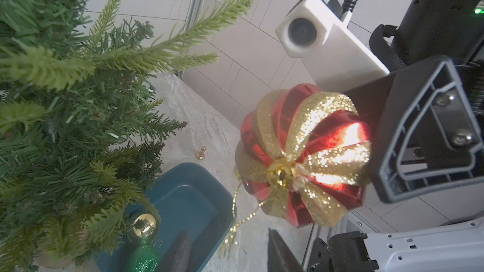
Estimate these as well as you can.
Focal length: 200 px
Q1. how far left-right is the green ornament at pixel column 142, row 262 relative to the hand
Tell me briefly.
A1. Should be 5.3 inches left.

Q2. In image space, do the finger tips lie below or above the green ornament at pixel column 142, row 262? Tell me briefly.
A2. In the photo, the finger tips are above the green ornament at pixel column 142, row 262.

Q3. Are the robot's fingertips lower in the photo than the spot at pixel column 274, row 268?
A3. Nope.

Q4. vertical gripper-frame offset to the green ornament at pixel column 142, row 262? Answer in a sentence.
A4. It's 9.1 inches down.

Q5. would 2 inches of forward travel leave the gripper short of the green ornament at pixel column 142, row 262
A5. Yep.

